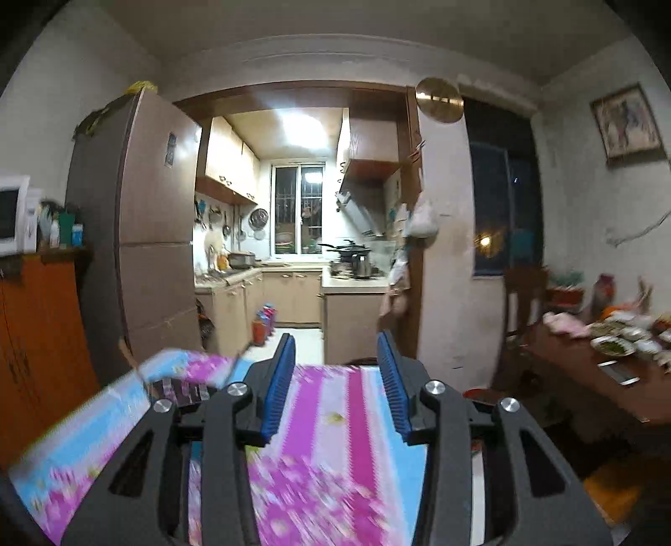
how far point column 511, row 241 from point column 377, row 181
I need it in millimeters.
It's about 1274 millimeters.

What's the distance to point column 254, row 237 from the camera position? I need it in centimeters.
It's roughly 349.8 centimeters from the lens.

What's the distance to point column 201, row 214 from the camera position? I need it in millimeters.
2441 millimeters from the camera.

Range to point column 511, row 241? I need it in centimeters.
157.5 centimeters, roughly.

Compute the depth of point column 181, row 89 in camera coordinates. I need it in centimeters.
121.4 centimeters from the camera.

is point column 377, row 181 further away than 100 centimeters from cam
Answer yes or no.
yes

